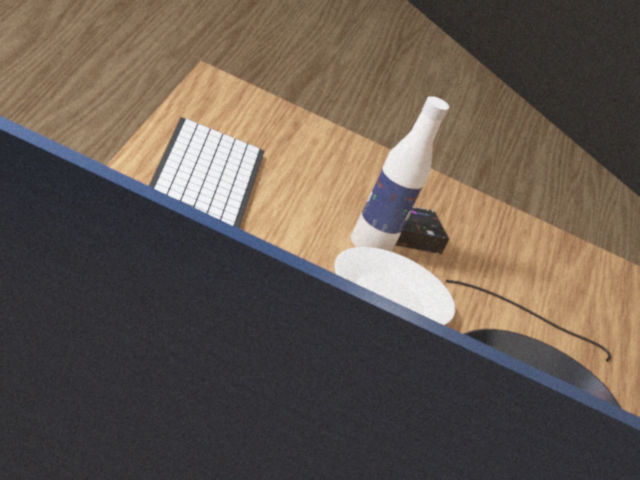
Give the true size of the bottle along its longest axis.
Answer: 0.23 m
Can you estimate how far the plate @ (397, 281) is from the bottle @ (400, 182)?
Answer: 0.13 m
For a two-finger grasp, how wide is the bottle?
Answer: 0.06 m
